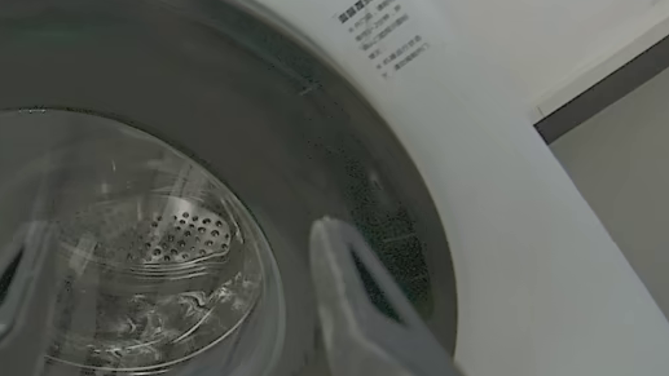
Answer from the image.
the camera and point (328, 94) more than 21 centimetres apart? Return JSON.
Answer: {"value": true}
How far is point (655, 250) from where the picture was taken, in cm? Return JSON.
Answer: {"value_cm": 82.2}
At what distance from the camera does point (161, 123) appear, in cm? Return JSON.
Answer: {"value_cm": 35.1}
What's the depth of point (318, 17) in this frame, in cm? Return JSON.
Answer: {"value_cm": 36.2}
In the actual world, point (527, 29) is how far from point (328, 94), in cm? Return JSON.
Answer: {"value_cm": 75.5}
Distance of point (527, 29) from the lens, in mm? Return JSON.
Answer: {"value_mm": 1013}
